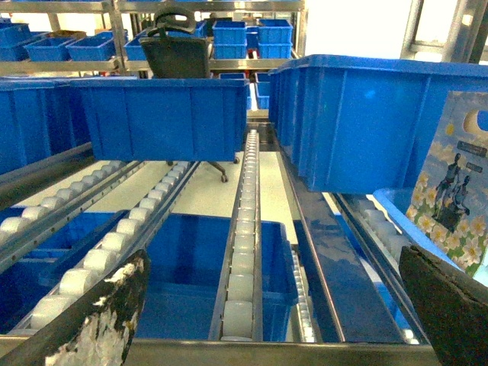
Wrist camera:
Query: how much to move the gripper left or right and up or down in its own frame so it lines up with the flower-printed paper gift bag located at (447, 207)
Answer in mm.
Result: right by 177 mm, then down by 91 mm
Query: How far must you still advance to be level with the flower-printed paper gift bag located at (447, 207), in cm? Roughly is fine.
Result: 16 cm
